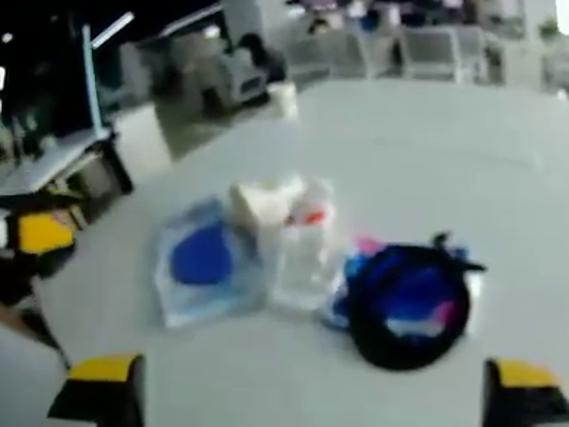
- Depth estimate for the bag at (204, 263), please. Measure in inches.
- The camera is 13.8 inches from the bag at (204, 263).
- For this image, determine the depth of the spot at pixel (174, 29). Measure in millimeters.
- It's about 4732 millimeters away.
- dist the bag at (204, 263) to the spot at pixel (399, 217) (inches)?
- About 9.4 inches, straight-line.
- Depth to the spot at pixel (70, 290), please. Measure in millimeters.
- Depth: 389 millimeters.
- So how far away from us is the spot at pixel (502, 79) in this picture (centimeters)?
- Somewhere near 216.4 centimeters.
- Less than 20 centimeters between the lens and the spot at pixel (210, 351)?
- No.
